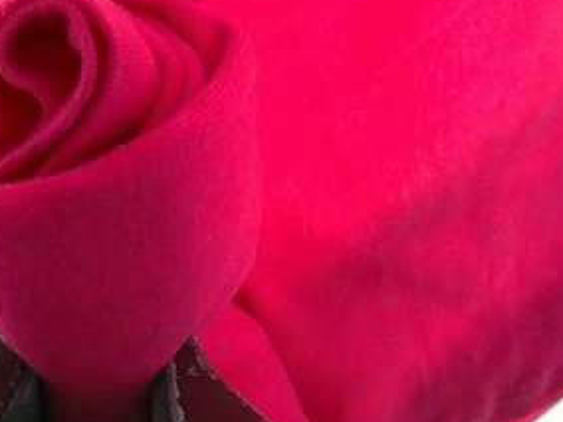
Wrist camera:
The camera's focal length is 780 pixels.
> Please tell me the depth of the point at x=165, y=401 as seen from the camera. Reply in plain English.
About 9.6 cm from the camera.
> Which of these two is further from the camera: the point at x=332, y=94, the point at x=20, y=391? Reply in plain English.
It's the point at x=332, y=94.
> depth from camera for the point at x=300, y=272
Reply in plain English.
It's about 18.4 cm away.
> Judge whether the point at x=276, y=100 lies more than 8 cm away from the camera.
Yes
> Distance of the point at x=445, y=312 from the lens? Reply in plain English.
That's 22.1 cm.
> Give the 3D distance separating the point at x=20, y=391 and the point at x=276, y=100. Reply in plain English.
About 8.1 cm.
